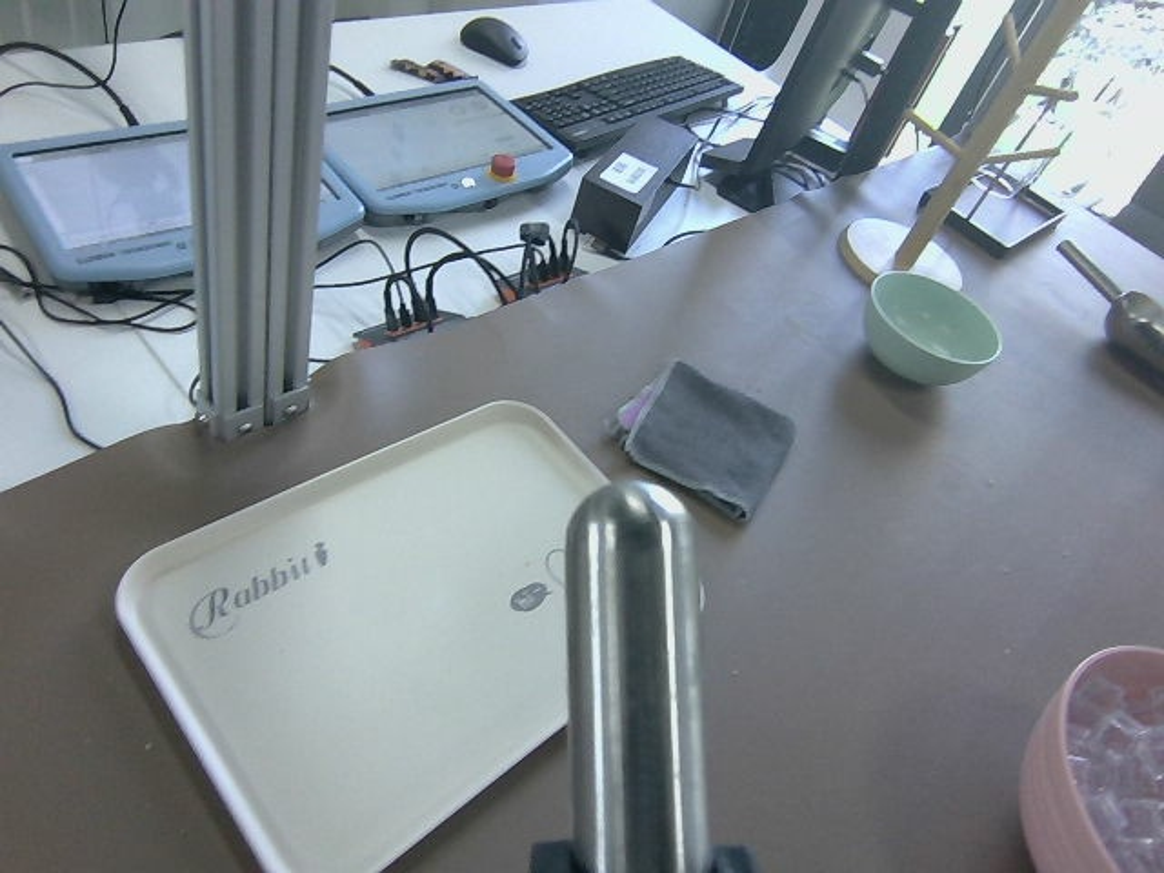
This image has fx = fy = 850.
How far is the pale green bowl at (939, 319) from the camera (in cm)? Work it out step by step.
Real span: about 13.1 cm
Edges: (867, 304), (990, 361)
Apparent span = sqrt((990 - 867)^2 + (361 - 304)^2) = 136 px
Depth = focal length * real span / apparent span = 850 * 13.1 / 136 = 81.9 cm
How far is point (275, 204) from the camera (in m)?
0.466
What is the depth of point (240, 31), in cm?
38.9
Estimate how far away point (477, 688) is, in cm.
48.8
